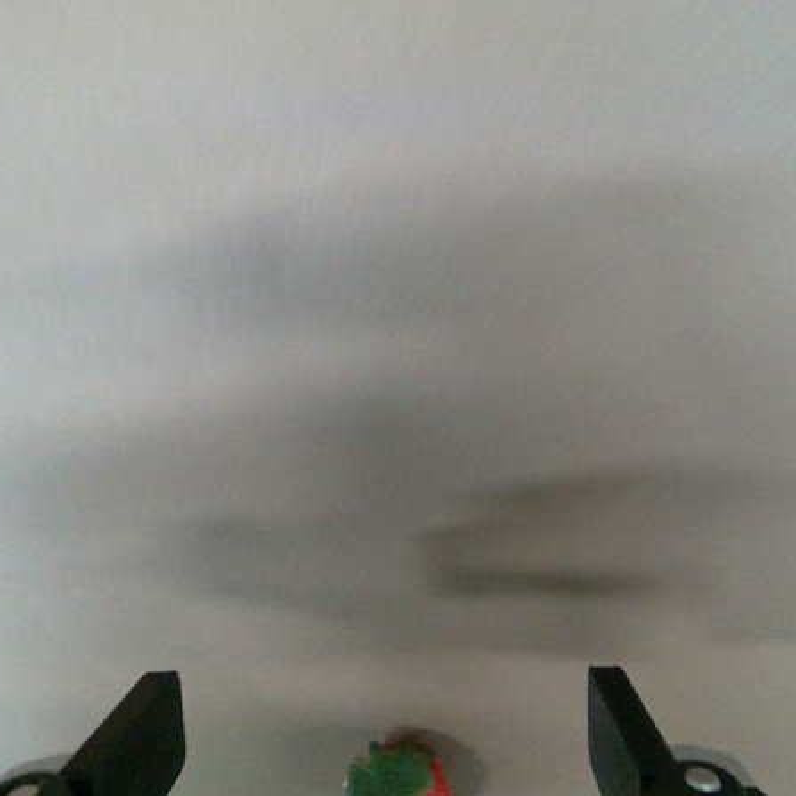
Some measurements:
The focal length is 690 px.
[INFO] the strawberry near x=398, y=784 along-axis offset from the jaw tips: 0.04 metres
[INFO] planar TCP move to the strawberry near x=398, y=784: right: 0.00 metres, down: 0.05 metres
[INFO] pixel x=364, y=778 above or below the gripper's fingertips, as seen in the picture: below
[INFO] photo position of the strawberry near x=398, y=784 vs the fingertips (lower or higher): lower
